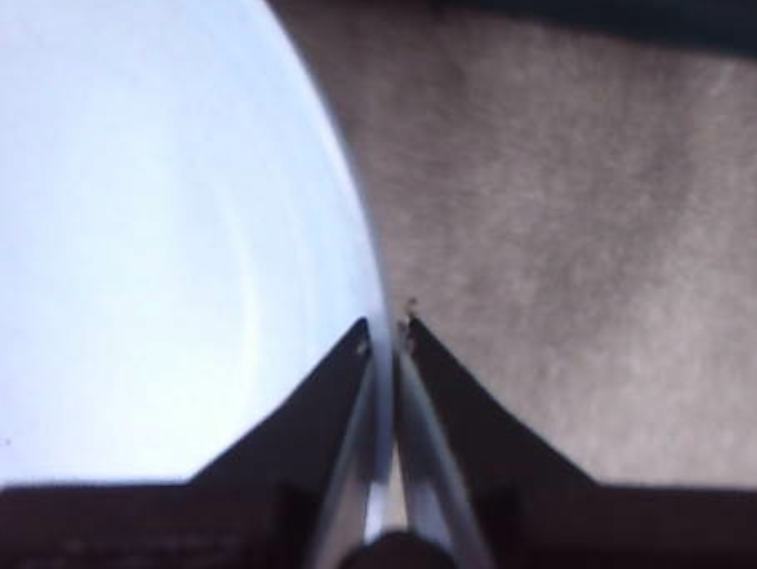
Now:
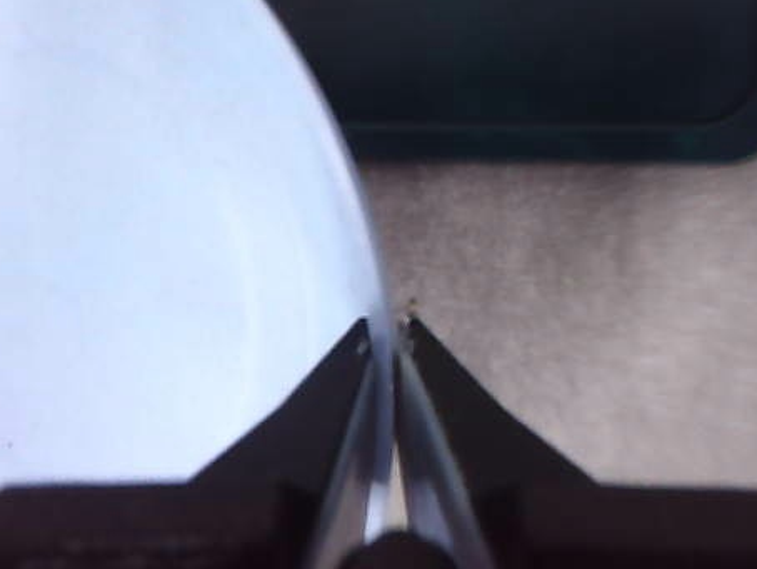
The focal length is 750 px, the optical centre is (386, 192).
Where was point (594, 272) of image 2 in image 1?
[729, 195]
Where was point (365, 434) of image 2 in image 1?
on the gripper
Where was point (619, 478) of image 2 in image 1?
[702, 426]
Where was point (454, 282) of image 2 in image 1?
[549, 175]
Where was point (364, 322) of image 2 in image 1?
on the gripper
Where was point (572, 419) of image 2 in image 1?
[661, 354]
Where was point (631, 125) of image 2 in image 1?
out of view
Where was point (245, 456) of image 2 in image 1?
on the gripper
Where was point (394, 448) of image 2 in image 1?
on the gripper
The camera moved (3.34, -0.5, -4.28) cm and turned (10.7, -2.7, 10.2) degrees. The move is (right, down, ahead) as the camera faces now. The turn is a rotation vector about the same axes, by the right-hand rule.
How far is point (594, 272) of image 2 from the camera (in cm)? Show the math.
Same point in image 1: (729, 195)
Lens distortion: small
With the camera's turn undone = (729, 195) rotated by (-10.7, 2.7, -10.2) degrees = (784, 271)
Disparity in x = 784 - 594 = 190 px
Pixels from centre = 784 - 386 = 398 px
Depth = (focal length × move right - pixels from centre × move ahead) / disparity = (750 × 3.34 - 398 × (-4.28)) / 190 = (2505 - (-1703.44)) / 190 = 4208.44 / 190 = 22.1 cm
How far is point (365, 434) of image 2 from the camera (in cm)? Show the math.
Same point in image 1: it moves with the camera, so can't triangulate
Depth ≈ 10.7 cm
